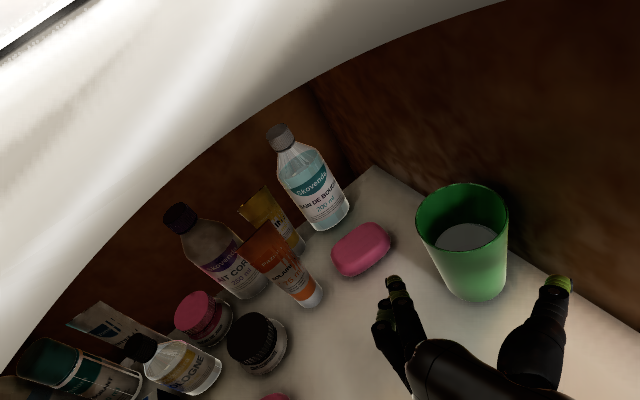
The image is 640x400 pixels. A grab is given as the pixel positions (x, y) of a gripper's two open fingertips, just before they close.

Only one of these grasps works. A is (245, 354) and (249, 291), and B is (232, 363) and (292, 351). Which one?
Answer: B

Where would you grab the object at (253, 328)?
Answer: [[263, 384], [264, 311]]

